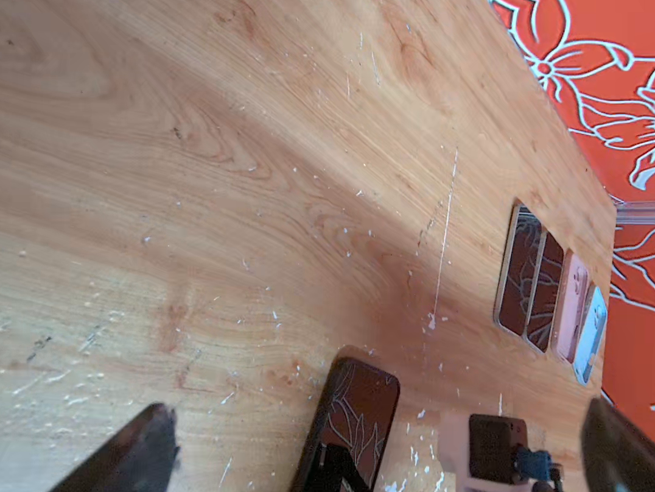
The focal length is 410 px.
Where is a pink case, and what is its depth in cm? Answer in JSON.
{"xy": [575, 277], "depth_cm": 66.6}
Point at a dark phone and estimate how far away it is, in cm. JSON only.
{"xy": [344, 448], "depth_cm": 30.5}
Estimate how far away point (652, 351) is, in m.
0.787
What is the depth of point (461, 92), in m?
0.454
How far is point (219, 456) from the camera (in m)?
0.247
